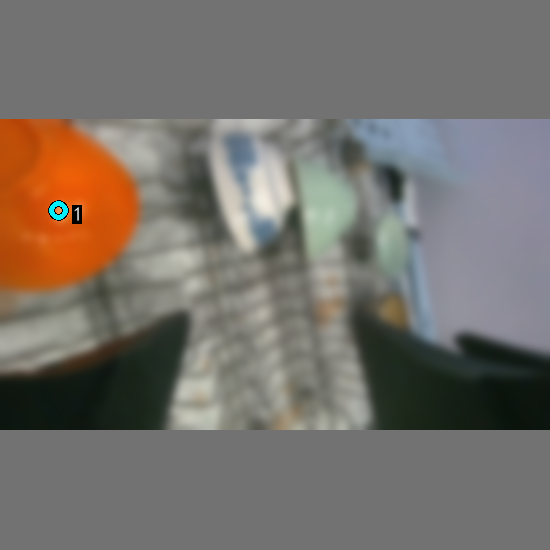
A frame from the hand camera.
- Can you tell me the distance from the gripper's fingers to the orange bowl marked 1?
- 13.3 cm
